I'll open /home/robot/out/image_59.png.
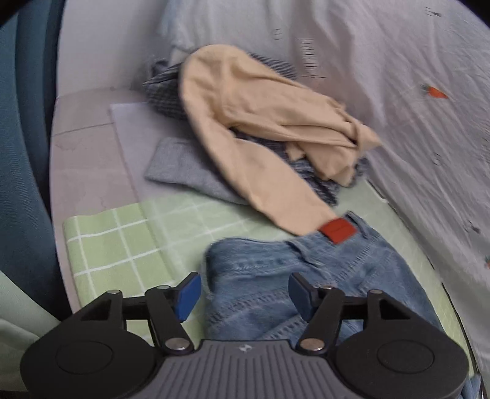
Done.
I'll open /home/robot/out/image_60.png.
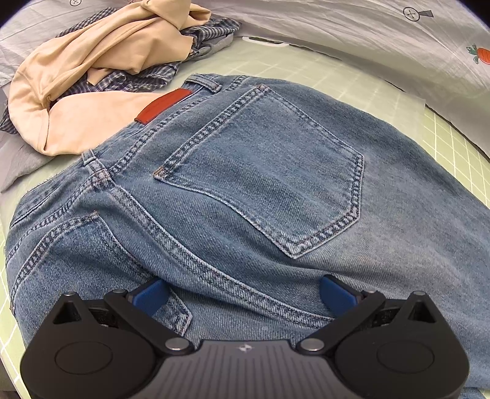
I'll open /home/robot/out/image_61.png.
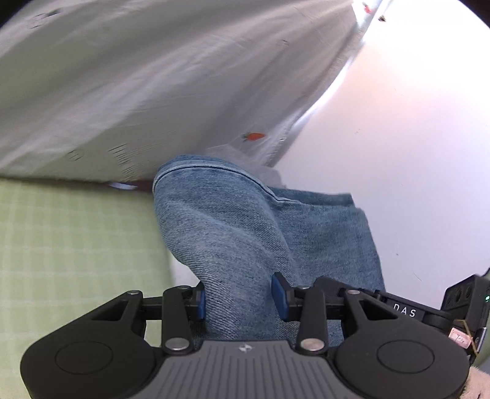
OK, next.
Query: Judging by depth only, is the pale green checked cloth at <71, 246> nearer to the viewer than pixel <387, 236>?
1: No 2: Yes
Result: 2: Yes
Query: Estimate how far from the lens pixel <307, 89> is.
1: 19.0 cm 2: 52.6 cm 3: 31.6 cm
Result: 2: 52.6 cm
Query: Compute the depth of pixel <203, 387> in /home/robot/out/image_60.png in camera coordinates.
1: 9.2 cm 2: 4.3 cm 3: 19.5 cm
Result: 2: 4.3 cm
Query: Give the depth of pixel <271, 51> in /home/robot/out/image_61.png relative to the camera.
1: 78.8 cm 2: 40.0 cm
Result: 2: 40.0 cm
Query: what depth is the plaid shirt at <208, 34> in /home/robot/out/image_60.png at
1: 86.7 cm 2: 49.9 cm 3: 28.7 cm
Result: 3: 28.7 cm
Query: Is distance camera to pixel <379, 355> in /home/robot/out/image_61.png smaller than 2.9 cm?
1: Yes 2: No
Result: 2: No
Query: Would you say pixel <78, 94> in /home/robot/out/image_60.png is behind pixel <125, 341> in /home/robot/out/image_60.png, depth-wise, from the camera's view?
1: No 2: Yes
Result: 2: Yes
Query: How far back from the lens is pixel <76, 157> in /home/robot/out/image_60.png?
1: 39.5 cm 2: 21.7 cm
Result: 2: 21.7 cm
